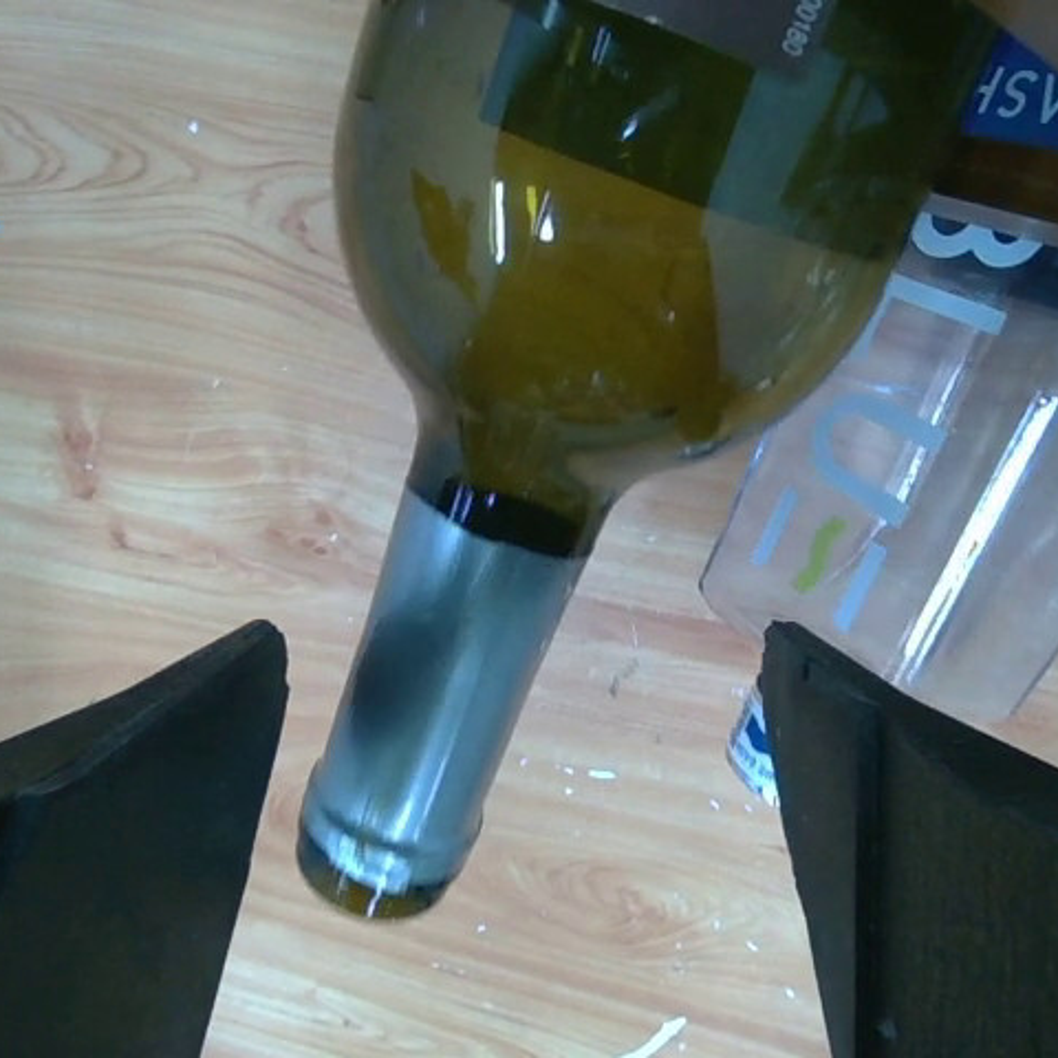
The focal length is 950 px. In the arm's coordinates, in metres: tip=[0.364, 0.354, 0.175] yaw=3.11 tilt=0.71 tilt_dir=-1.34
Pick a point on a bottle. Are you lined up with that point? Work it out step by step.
Bottle: pixel (635, 170)
Where the gripper would land if lowered vertically: (521, 647)
Error right in the picture: about 0.021 m
Error up in the picture: about 0.066 m
Picture right, in the arm's axes = (cos(yaw), sin(yaw)) = (cos(3.11), sin(3.11)) = (-1.000, 0.032)
Picture up, in the arm's axes = (-sin(yaw), cos(yaw)) = (-0.032, -1.000)
Move = error right * picture right + error up * picture up = 0.021 * (-1.000, 0.032) + 0.066 * (-0.032, -1.000) = (-0.023, -0.065) m
Goal = tip + move = (0.364, 0.354) + (-0.023, -0.065) = (0.341, 0.289) m
Length of the move = sqrt((-0.023)^2 + (-0.065)^2) = 0.069 m
Lined up (within 0.02 m)? 0.069 >= 0.02, so no
